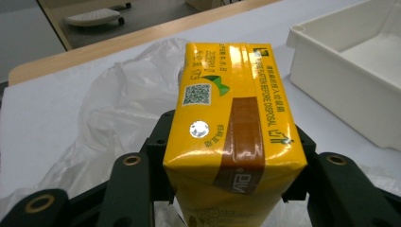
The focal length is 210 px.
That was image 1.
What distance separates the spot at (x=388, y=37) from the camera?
397 mm.
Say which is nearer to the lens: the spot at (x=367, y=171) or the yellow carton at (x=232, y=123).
The yellow carton at (x=232, y=123).
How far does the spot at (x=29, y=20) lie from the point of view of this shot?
1059 mm.
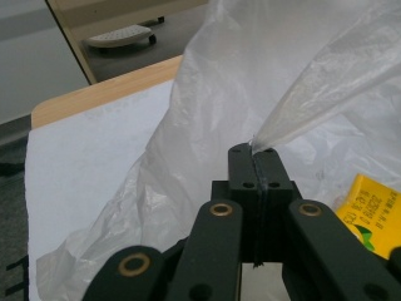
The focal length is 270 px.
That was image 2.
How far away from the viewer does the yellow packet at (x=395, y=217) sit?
106 mm.
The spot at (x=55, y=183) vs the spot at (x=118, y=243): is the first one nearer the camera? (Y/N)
N.
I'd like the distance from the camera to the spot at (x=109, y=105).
380 mm.
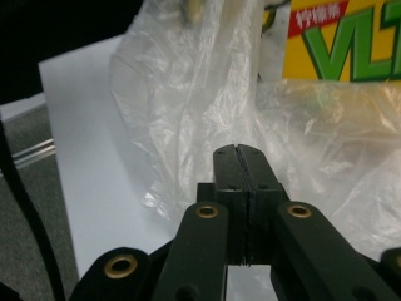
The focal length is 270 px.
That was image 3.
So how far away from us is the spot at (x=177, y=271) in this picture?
52 mm.
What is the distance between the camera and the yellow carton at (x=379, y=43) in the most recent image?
82 mm.
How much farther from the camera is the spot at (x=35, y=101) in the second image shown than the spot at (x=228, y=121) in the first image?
1273 mm.
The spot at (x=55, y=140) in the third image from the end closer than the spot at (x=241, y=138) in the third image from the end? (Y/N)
N.
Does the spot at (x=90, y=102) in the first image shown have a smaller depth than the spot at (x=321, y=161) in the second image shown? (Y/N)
N.
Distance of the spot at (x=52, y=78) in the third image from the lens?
233 mm.
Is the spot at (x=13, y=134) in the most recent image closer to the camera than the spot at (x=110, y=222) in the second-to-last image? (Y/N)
N.
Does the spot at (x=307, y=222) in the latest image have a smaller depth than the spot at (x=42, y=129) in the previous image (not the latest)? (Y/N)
Y.
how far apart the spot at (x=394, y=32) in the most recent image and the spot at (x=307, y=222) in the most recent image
63 mm.
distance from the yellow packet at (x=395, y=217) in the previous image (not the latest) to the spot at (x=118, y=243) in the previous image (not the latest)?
192 mm.
